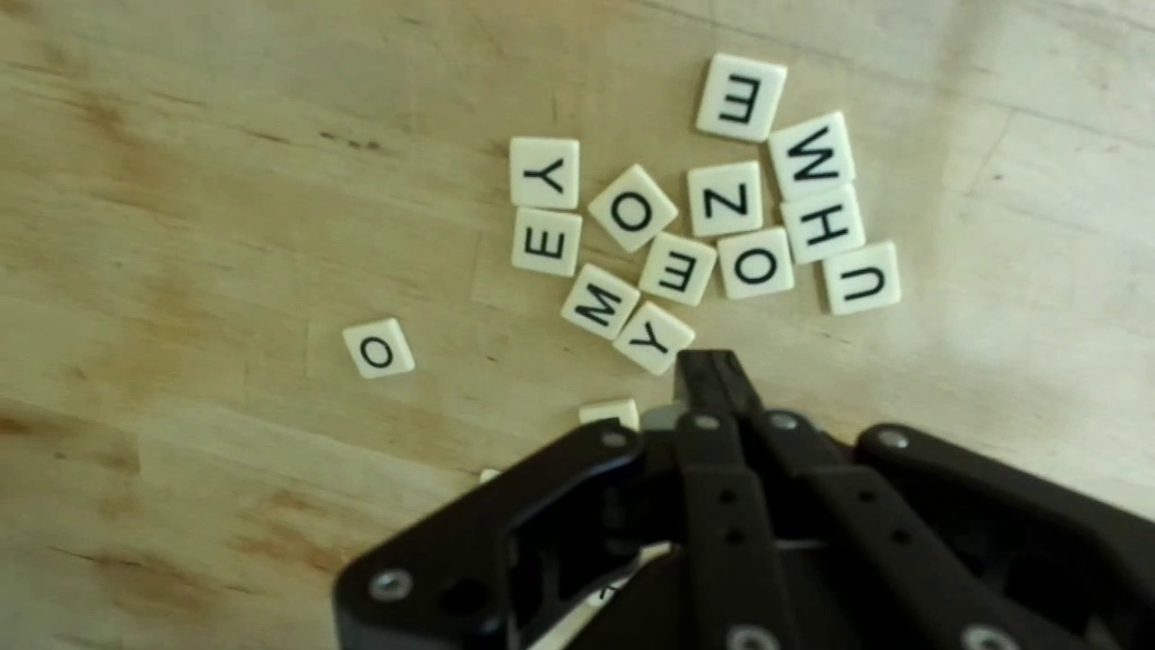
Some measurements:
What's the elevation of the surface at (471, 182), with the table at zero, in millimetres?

0 mm

